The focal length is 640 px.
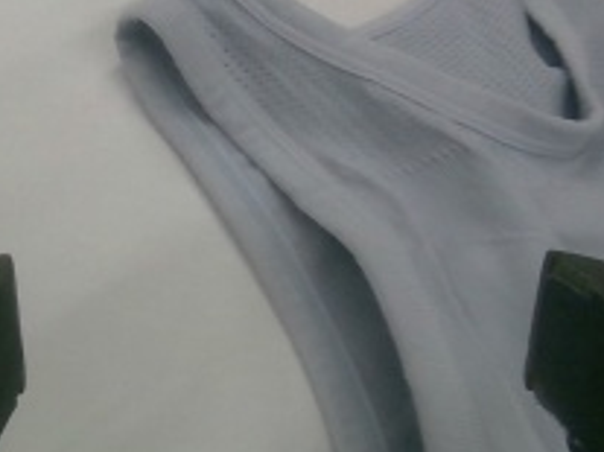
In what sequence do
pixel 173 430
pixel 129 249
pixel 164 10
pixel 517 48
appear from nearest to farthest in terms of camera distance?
pixel 173 430 < pixel 129 249 < pixel 164 10 < pixel 517 48

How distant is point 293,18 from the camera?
0.223m

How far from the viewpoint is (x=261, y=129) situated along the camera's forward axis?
0.218 meters

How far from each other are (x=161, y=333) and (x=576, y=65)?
0.215 metres

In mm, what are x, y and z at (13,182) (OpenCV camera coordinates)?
(-86, -13, 180)

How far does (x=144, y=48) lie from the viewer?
0.217 m

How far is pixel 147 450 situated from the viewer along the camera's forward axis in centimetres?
15.5

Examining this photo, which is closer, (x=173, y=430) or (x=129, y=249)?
(x=173, y=430)

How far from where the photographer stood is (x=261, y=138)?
216 millimetres

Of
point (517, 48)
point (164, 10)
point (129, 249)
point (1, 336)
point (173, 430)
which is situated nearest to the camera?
point (1, 336)

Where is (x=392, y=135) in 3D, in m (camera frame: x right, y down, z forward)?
(0.031, -0.032, 0.232)

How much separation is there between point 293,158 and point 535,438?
0.112m

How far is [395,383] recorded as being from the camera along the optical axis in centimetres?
18.6

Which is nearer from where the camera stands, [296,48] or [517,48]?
[296,48]

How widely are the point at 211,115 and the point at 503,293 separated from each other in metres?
0.112

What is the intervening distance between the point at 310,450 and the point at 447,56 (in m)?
0.173

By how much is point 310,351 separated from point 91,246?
70mm

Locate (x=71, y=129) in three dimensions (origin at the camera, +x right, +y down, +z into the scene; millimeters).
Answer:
(-74, -31, 196)

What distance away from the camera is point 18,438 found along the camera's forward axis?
0.146m

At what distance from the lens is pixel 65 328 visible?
16.4 cm

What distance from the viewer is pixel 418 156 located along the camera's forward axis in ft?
0.764
